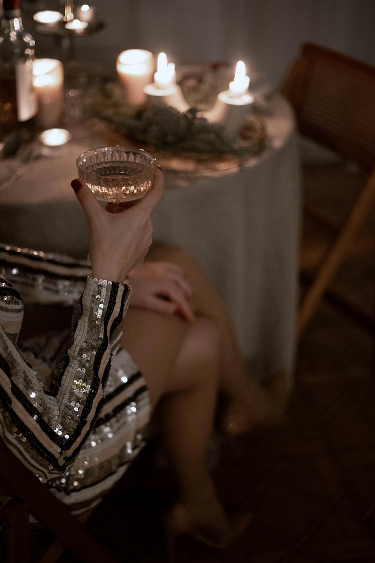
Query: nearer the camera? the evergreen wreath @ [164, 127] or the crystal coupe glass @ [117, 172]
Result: The crystal coupe glass
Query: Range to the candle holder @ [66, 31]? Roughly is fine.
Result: 6 feet
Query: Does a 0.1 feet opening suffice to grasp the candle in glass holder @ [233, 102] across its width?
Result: No
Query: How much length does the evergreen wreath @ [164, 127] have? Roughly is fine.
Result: 1 foot
